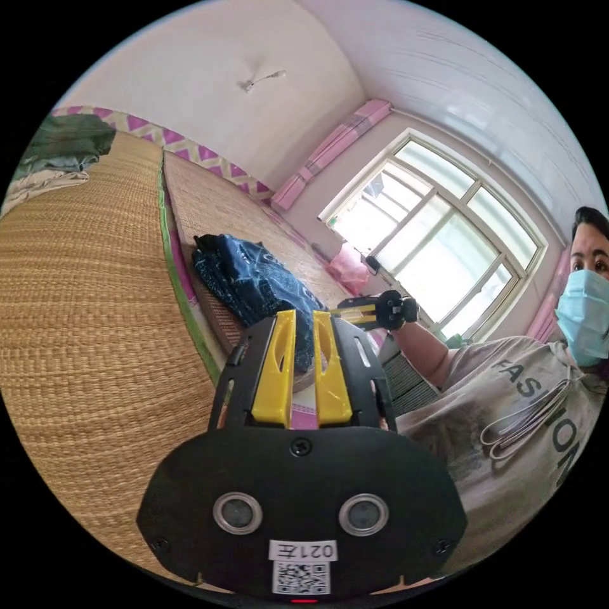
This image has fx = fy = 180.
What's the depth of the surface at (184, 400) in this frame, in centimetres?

Roughly 14.0 cm.

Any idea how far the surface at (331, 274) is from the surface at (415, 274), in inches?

About 40.6 in.

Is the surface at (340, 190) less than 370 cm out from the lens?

Yes

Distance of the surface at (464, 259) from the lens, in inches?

Somewhere near 57.6 in.

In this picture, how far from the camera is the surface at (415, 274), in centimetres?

Looks like 172.8 cm.

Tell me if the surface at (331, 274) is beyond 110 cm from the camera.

Yes

